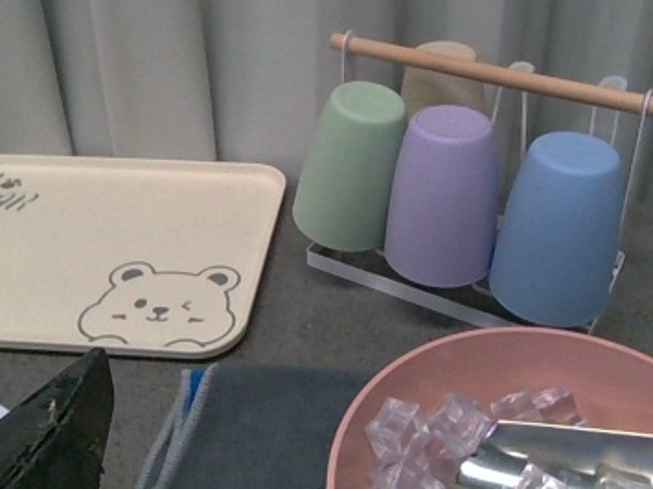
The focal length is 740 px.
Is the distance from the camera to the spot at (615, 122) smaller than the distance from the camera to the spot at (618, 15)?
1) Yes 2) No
1

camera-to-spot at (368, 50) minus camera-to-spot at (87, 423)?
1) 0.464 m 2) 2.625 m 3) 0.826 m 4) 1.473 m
1

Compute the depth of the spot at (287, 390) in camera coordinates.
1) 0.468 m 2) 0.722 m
1

